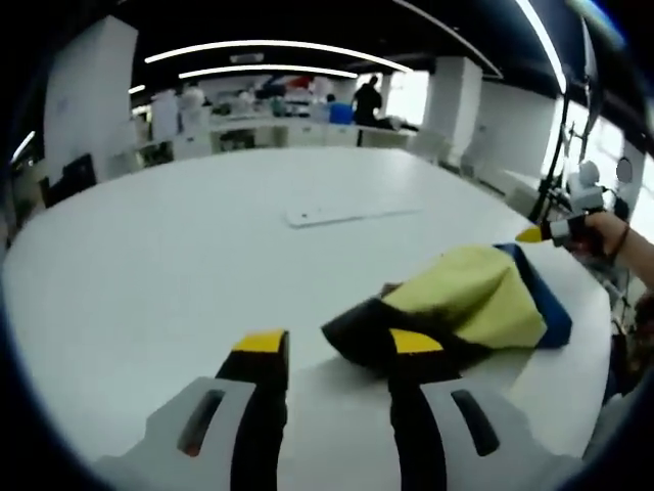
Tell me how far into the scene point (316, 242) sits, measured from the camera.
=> 12.3 in
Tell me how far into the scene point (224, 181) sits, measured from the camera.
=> 19.3 in
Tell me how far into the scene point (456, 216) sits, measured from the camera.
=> 17.7 in
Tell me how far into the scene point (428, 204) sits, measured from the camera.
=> 19.1 in
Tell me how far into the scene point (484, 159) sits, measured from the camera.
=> 142.7 in
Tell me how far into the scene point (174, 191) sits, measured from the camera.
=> 16.9 in
